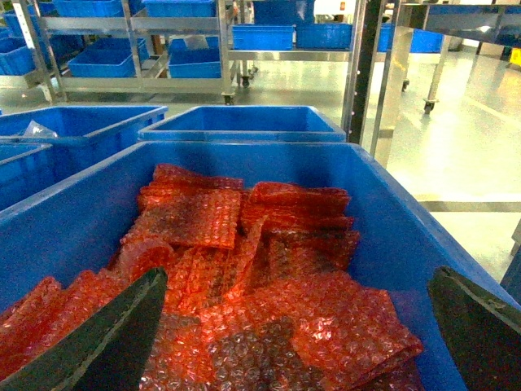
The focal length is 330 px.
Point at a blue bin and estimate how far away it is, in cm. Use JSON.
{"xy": [221, 124], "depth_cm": 97.9}
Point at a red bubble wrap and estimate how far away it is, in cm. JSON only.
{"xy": [198, 219], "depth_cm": 40.9}
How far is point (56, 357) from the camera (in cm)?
6.3
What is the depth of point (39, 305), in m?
0.256
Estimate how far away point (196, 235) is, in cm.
37.9
